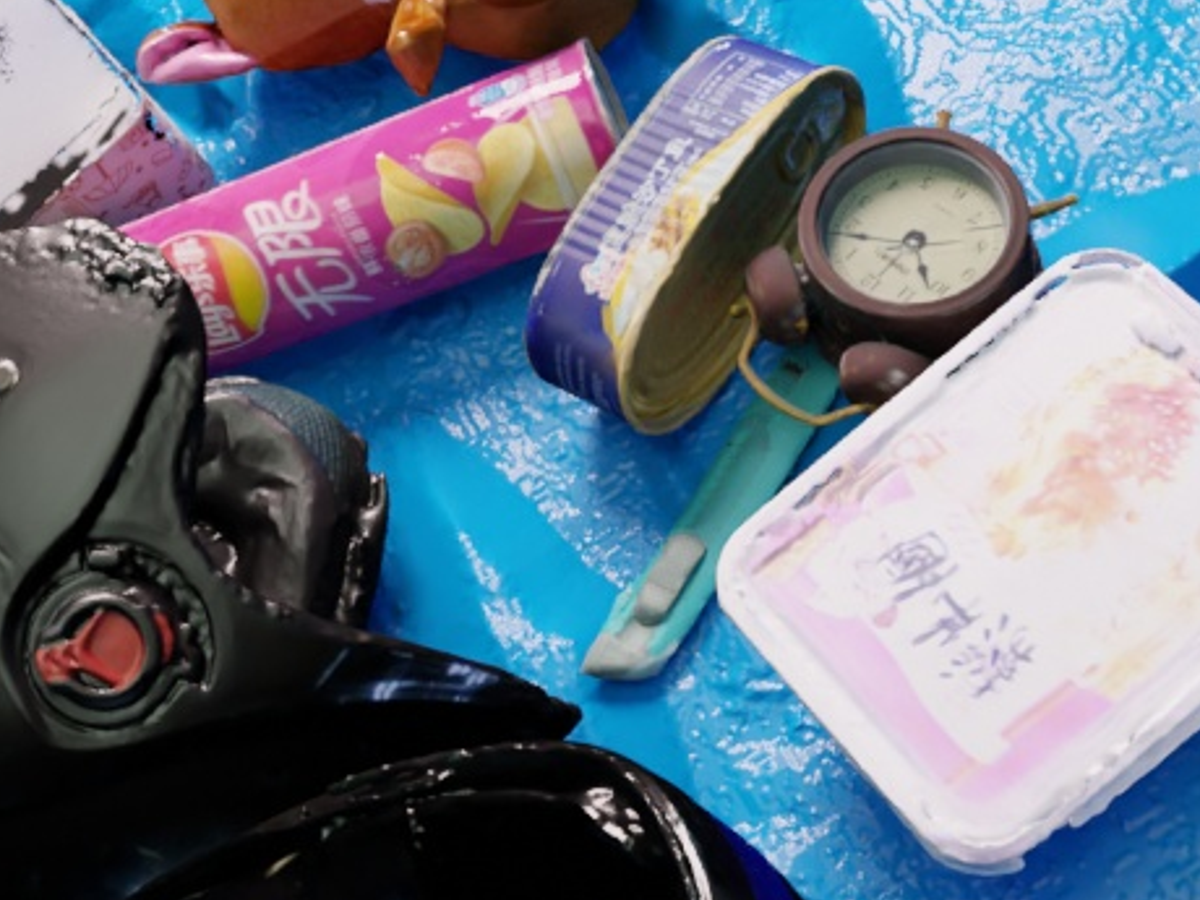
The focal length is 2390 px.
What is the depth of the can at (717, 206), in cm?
83.9
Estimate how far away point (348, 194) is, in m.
0.86
